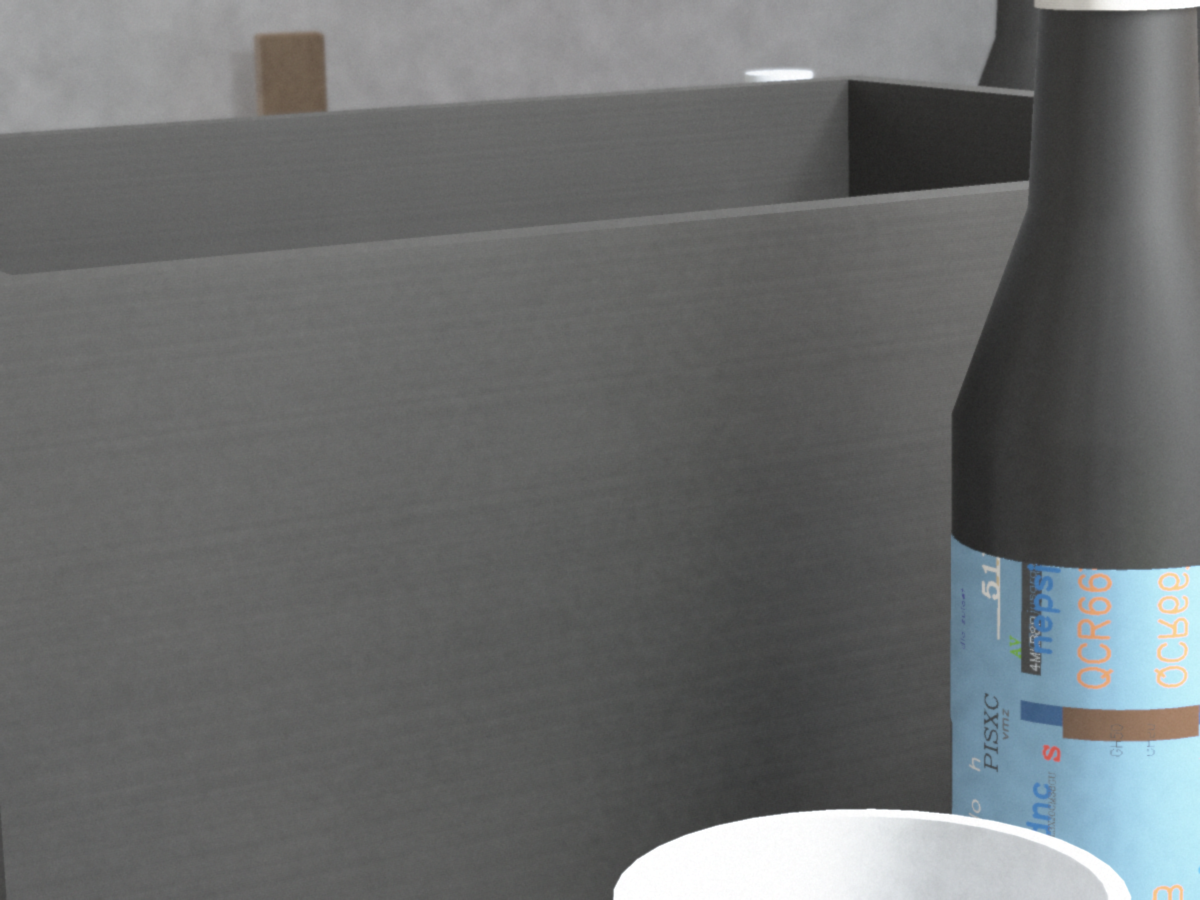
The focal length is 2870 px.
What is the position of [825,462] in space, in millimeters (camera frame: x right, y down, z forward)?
(48, 3, 610)

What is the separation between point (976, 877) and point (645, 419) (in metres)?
0.16

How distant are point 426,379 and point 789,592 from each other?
0.329 feet

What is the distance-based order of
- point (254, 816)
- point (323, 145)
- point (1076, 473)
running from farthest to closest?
1. point (323, 145)
2. point (254, 816)
3. point (1076, 473)

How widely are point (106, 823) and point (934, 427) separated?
19.9cm

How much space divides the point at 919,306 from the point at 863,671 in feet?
0.26

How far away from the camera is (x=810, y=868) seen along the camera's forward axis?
0.46m

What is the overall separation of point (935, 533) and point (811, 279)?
0.220ft

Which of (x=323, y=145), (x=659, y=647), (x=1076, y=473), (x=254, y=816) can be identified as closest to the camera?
(x=1076, y=473)

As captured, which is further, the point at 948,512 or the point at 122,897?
the point at 948,512

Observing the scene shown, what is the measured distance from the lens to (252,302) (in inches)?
21.20

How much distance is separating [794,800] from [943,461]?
80 mm

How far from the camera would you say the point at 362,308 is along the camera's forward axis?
550 mm

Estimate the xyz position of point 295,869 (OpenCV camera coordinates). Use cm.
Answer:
(-6.0, 8.2, 56.3)

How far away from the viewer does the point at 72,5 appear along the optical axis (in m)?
4.04

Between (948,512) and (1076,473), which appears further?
(948,512)

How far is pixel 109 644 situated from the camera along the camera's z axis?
53.6 cm

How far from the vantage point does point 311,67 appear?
3.90 m

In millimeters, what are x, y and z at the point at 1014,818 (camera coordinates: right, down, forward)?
(77, 69, 534)

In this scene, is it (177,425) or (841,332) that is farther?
(841,332)

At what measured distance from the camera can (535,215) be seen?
89.2 centimetres

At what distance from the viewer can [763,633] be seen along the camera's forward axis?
609 mm

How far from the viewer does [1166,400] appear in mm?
513
